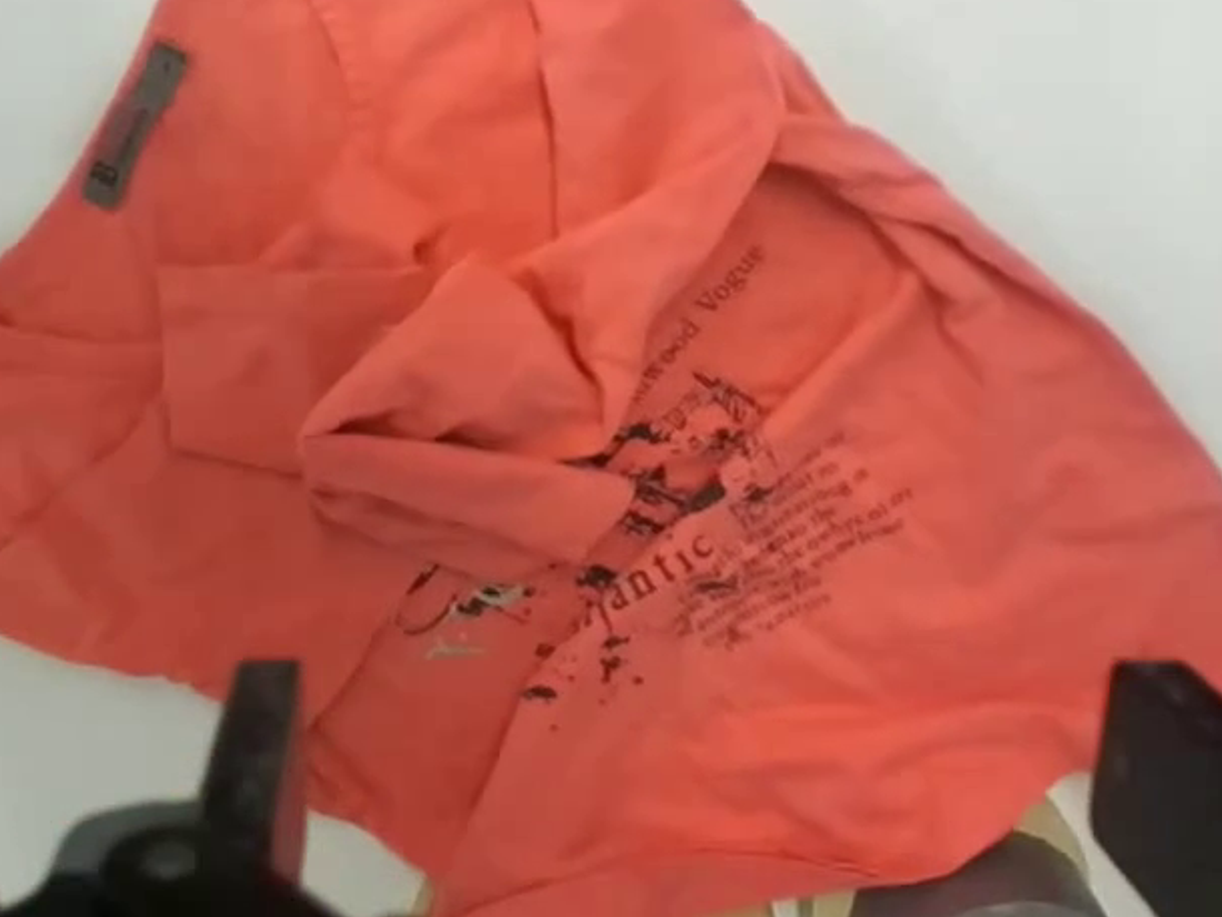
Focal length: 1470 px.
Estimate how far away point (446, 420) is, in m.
0.520
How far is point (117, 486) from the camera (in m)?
0.575
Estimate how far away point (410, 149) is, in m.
0.522
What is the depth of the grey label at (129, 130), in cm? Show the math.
Physical span ≈ 6.3 cm
Edge pixels: (93, 203), (171, 47)
Apparent span = √((171 - 93)² + (203 - 47)²) = 174 px
Depth = focal length · physical span / apparent span = 1470 · 6.3 / 174 = 53.2 cm
